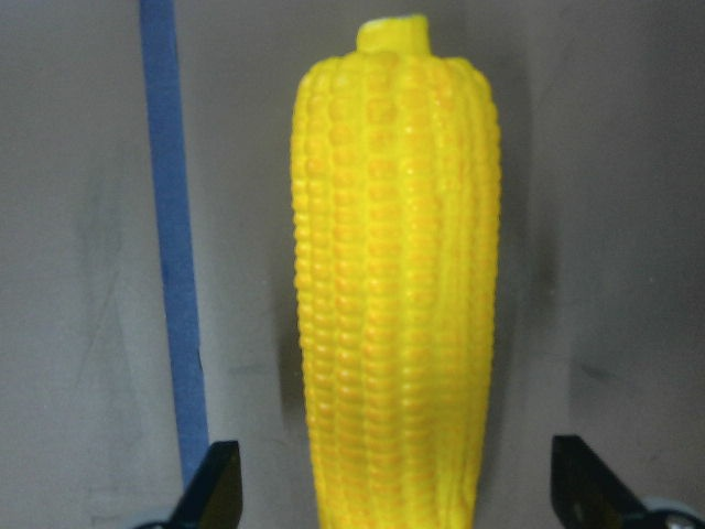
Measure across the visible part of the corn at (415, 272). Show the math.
Physical span ~ 4.8 cm
Edge pixels: (296, 272), (496, 272)
Span in pixels = 496 - 296 = 200 px
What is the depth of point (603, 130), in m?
0.149
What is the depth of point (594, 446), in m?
0.167
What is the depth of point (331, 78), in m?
0.112
